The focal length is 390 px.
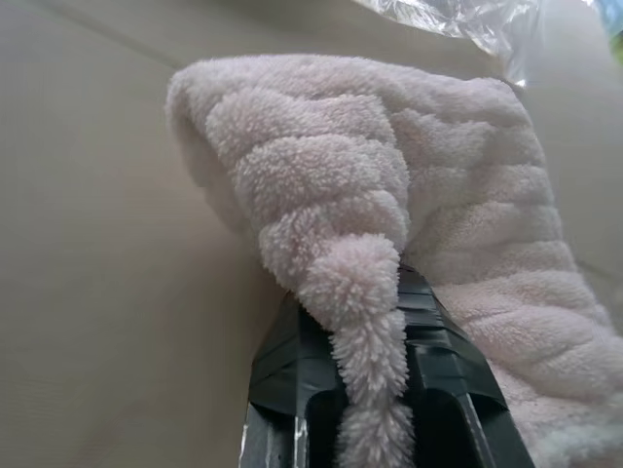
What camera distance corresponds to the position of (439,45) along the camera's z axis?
243 millimetres

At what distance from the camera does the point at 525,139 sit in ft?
0.34

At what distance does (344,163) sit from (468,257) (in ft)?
0.19

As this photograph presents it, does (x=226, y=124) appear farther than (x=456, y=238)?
No

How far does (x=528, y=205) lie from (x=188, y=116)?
0.294 ft

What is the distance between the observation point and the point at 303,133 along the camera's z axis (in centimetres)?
6.8

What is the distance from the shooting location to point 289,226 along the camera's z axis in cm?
6.2

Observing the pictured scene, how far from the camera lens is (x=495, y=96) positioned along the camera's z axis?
100 mm

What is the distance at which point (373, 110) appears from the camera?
7.9 cm

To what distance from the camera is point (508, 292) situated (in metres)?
0.10

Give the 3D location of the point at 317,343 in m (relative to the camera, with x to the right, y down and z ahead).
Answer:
(0.003, 0.016, 0.058)

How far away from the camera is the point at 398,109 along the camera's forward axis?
0.290ft

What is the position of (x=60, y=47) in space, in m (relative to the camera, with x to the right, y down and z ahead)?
(-0.091, -0.073, 0.147)

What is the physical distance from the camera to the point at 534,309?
0.312 ft

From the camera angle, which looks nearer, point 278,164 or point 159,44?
point 278,164

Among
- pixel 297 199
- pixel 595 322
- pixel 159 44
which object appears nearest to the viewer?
pixel 297 199

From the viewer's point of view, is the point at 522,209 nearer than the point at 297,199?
No

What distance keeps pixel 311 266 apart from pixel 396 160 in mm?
31

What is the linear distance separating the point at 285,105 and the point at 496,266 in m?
0.07

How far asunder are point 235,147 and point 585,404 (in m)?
0.09

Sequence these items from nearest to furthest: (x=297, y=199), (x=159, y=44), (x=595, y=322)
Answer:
(x=297, y=199)
(x=595, y=322)
(x=159, y=44)

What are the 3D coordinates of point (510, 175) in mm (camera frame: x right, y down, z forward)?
(57, -17, 103)
